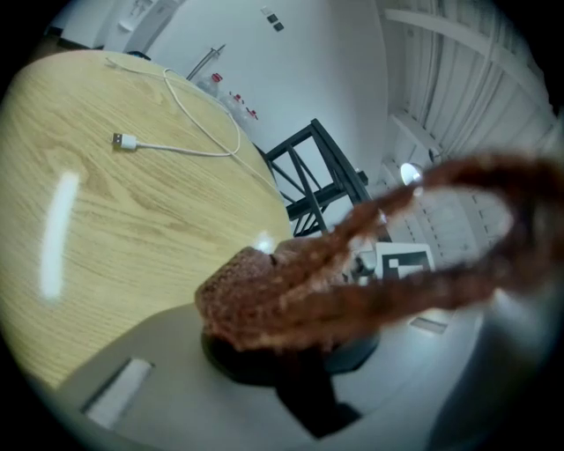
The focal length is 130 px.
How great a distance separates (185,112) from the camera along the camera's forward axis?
0.509 feet

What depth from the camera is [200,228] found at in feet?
0.424

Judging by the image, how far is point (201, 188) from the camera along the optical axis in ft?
0.488

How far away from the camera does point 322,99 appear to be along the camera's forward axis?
1272 millimetres

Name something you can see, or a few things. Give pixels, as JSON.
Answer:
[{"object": "cloth", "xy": [283, 296]}]

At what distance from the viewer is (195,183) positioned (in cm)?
14.3

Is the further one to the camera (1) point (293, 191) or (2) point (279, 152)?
(1) point (293, 191)

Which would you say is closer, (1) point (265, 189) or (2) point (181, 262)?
(2) point (181, 262)

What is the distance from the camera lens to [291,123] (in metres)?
1.547

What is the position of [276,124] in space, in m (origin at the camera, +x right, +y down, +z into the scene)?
(-0.079, -1.262, 1.523)

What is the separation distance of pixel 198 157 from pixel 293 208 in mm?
1342

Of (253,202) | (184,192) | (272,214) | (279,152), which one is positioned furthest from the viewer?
(279,152)

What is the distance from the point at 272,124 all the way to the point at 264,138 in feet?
0.761

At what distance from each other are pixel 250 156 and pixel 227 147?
8.0 centimetres

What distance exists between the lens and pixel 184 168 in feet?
0.442

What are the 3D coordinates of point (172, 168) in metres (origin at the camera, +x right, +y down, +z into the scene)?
(-0.124, -0.059, 0.120)

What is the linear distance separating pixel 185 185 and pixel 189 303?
12.2 cm

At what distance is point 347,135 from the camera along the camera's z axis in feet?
6.003
